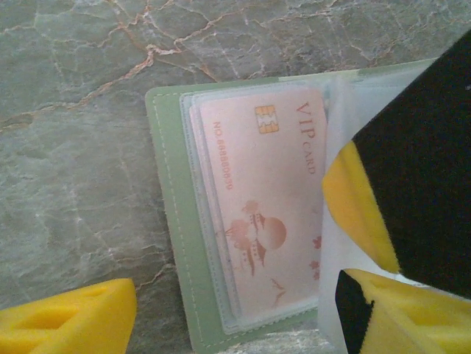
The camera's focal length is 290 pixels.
Query: Is the thin credit card at pixel (x=263, y=140) rightward of where the gripper currently is?
(A) No (B) Yes
Result: (B)
Query: How far above or below the gripper's pointing line is the thin credit card at pixel (x=263, y=140) in the wrist camera image?
(A) up by 33 mm (B) down by 33 mm
Result: (A)
Query: how far ahead along the gripper direction is the thin credit card at pixel (x=263, y=140)
(A) 69 mm (B) 46 mm
Result: (B)
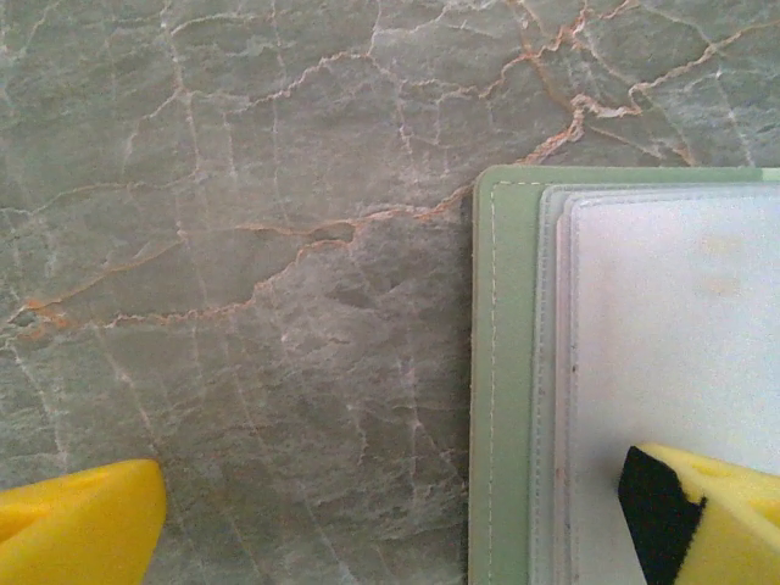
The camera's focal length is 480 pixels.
Query: Is the green wallet at pixel (x=505, y=536) rightward of where the gripper currently is?
(A) Yes (B) No
Result: (A)
Query: How far above or below the gripper's pointing line is the green wallet at pixel (x=505, y=536) in the wrist camera image?
(A) down by 21 mm (B) up by 21 mm
Result: (A)
